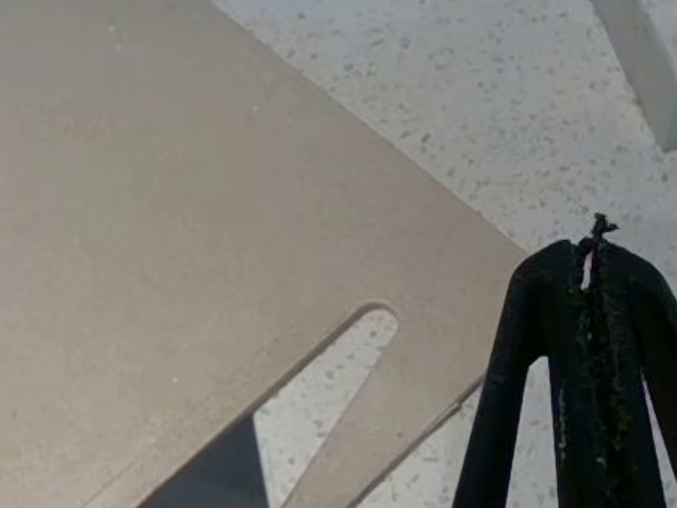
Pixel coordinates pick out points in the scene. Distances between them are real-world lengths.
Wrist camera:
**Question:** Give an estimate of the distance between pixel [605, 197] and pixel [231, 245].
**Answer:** 13.4 cm.

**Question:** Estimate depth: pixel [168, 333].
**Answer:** 33.2 cm.

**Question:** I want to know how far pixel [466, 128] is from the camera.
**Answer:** 36.6 cm.

